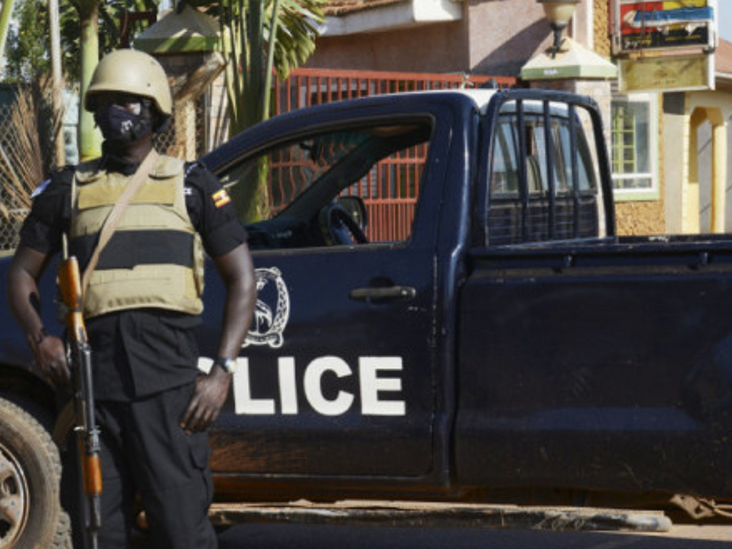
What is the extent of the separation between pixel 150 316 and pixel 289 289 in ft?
4.38

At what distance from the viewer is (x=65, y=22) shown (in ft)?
107

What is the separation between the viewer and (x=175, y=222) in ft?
15.4

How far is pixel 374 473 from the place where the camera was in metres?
5.78

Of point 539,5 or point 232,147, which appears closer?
point 232,147

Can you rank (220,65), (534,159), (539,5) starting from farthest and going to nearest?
1. (539,5)
2. (220,65)
3. (534,159)

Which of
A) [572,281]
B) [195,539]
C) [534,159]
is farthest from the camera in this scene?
[534,159]

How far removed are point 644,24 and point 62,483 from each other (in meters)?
19.2

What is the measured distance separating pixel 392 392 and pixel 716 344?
3.65 ft

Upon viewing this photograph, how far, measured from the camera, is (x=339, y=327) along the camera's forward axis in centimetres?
580

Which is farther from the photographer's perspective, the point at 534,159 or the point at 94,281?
the point at 534,159

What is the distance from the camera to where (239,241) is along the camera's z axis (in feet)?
15.8

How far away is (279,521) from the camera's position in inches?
232

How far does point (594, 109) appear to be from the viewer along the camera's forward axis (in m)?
7.12

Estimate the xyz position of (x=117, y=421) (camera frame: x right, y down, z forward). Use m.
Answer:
(-0.70, 0.41, 4.63)

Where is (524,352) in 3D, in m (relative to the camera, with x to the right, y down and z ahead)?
(0.53, 0.26, 5.56)

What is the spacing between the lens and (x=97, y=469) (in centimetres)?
456

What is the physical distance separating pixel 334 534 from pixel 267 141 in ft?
7.46

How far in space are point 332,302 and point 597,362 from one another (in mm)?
964

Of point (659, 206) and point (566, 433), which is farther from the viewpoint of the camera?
point (659, 206)

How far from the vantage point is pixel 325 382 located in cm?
582

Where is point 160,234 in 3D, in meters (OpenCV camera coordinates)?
(-0.58, -0.11, 4.68)

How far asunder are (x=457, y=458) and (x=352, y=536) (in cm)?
208
